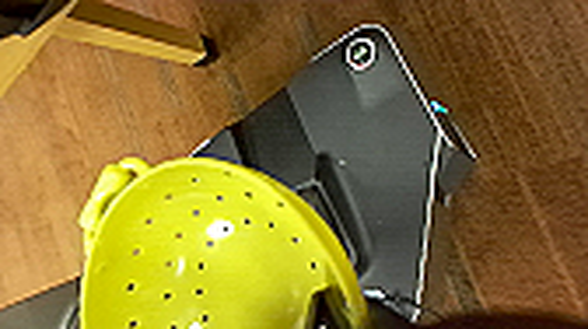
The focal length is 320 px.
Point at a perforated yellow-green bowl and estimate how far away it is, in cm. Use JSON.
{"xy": [215, 253], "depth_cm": 16.7}
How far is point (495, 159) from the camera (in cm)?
72.8
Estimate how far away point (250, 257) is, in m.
0.167
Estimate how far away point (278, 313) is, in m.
0.167
